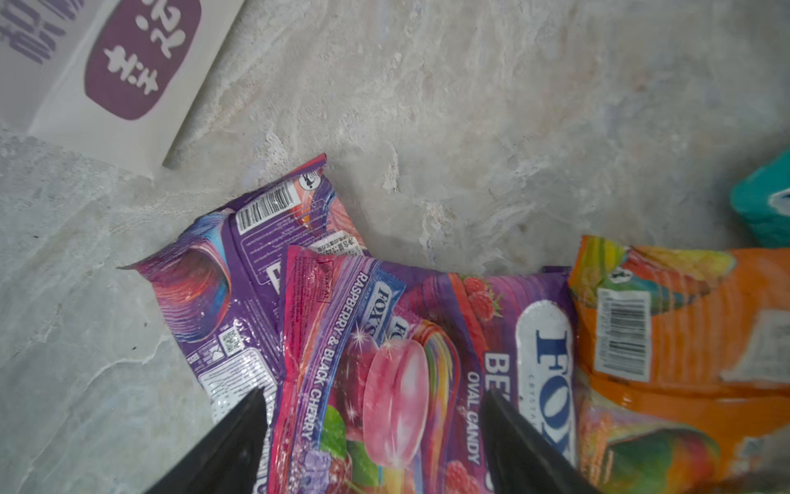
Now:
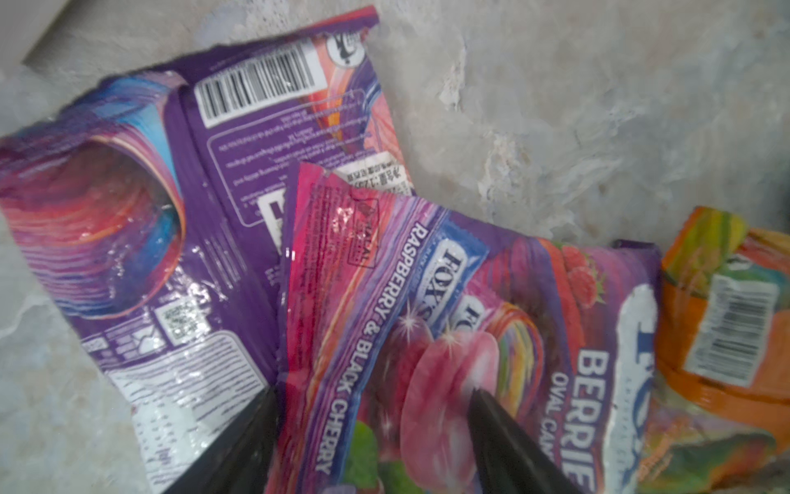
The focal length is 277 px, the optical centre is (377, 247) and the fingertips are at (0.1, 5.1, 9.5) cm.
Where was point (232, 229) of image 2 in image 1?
[254, 287]
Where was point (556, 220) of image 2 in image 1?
[487, 256]
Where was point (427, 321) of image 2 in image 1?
[373, 336]
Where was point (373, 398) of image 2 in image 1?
[340, 391]
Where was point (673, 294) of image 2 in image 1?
[578, 306]
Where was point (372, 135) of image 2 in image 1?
[331, 222]
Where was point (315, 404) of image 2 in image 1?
[300, 392]
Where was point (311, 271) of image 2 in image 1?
[297, 308]
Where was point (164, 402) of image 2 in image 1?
[227, 394]
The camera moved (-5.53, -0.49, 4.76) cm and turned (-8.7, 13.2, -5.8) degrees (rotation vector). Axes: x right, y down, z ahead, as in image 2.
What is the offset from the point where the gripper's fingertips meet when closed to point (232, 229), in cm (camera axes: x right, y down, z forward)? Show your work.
Same point in image 1: (254, 287)
Lens distortion: small
Corrected for the turn = (254, 287) rotated by (8.7, -13.2, 5.8) degrees = (167, 229)
Shift in x = 167 - 232 = -65 px
Pixels from centre = 167 - 377 = -210 px
Depth = (focal length * move right - pixels from centre * move ahead) / shift = (277 * (-5.53) - (-210) * 4.76) / (-65) = (-1531.81 - (-999.6)) / (-65) = -532.21 / (-65) = 8.2 cm
Right of the camera = (x - centre x) * depth / focal length = (232 - 377) * 8.2 / 277 = -4.3 cm
Down from the camera = (y - centre y) * depth / focal length = (229 - 247) * 8.2 / 277 = -0.5 cm
From the fingertips = (right, down, depth) - fingertips = (-4.3, -0.5, 8.2) - (0.1, 5.1, 9.5) = (-4.4, -5.6, -1.3) cm
Would closing now pinch that exact spot? no
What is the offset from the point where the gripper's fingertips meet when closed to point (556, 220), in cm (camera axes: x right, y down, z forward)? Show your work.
Same point in image 1: (487, 256)
Lens distortion: small
Corrected for the turn = (487, 256) rotated by (8.7, -13.2, 5.8) degrees = (419, 222)
Shift in x = 419 - 556 = -137 px
Pixels from centre = 419 - 377 = 42 px
Depth = (focal length * move right - pixels from centre * move ahead) / shift = (277 * (-5.53) - 42 * 4.76) / (-137) = (-1531.81 - 199.92) / (-137) = -1731.73 / (-137) = 12.6 cm
Right of the camera = (x - centre x) * depth / focal length = (556 - 377) * 12.6 / 277 = 8.1 cm
Down from the camera = (y - centre y) * depth / focal length = (220 - 247) * 12.6 / 277 = -1.2 cm
From the fingertips = (right, down, depth) - fingertips = (8.1, -1.2, 12.6) - (0.1, 5.1, 9.5) = (8.0, -6.3, 3.1) cm
Would closing now pinch that exact spot? no
